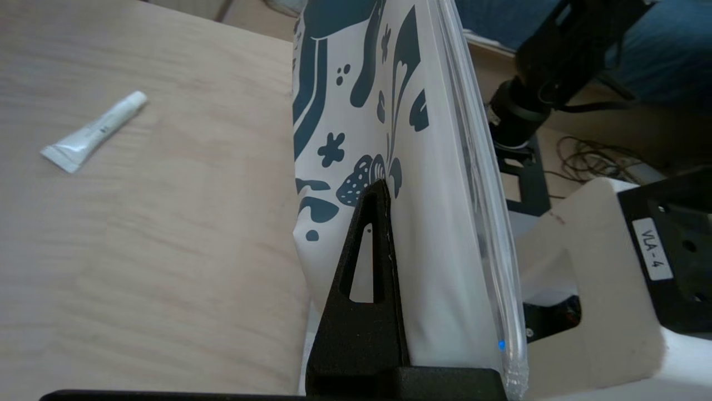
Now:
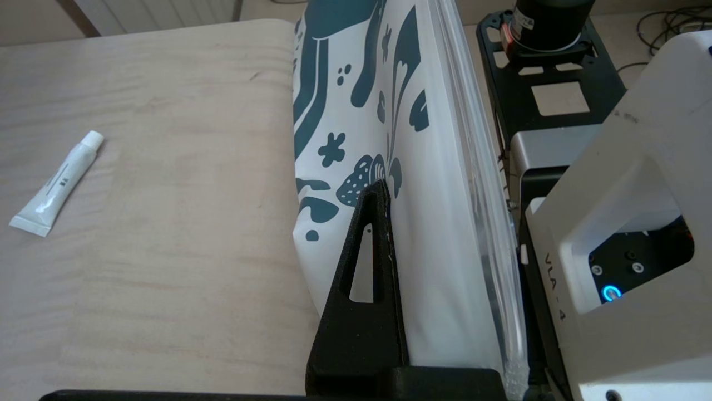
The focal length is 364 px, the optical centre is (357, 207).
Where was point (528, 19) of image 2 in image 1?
[496, 117]
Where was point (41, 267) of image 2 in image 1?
[62, 201]
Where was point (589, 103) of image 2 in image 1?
[522, 196]
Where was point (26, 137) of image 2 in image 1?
[61, 72]
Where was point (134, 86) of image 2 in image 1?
[180, 62]
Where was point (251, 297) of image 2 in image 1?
[262, 278]
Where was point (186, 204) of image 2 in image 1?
[215, 183]
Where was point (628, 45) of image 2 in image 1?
[550, 155]
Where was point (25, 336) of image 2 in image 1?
[38, 261]
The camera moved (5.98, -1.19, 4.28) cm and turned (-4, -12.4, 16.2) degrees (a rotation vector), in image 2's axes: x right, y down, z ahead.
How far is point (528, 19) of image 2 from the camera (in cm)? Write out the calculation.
In image 1: (496, 117)
Lens distortion: small
Without the rotation = (496, 117) rotated by (4, 12.4, -16.2) degrees = (559, 26)
Disparity in x = 559 - 528 = 31 px
Pixels from centre = 559 - 357 = 202 px
Depth = (focal length * move right - pixels from centre * move ahead) / disparity = (364 * 5.98 - 202 * 4.28) / 31 = (2176.72 - 864.56) / 31 = 1312.16 / 31 = 42.3 cm
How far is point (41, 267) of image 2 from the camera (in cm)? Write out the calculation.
In image 1: (62, 201)
Lens distortion: small
Without the rotation = (62, 201) rotated by (4, 12.4, -16.2) degrees = (180, 240)
Disparity in x = 180 - 41 = 139 px
Pixels from centre = 180 - 357 = -177 px
Depth = (focal length * move right - pixels from centre * move ahead) / disparity = (364 * 5.98 - (-177) * 4.28) / 139 = (2176.72 - (-757.56)) / 139 = 2934.28 / 139 = 21.1 cm
